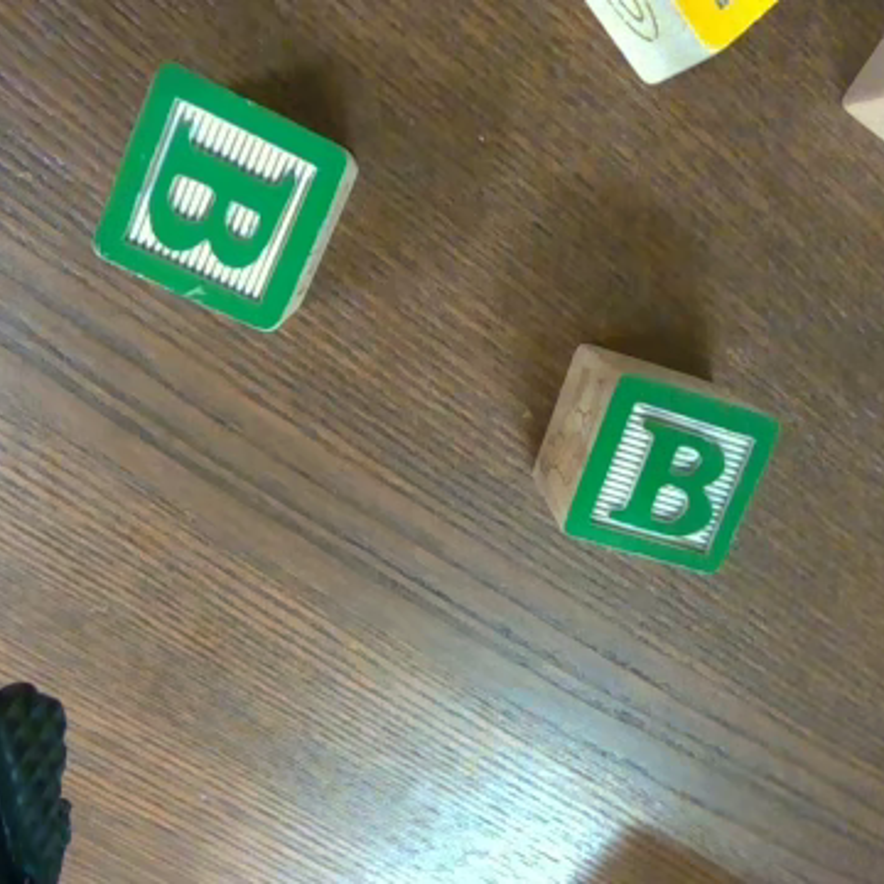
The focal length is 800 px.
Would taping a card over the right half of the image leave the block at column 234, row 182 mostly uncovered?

yes

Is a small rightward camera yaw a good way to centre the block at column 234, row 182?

no

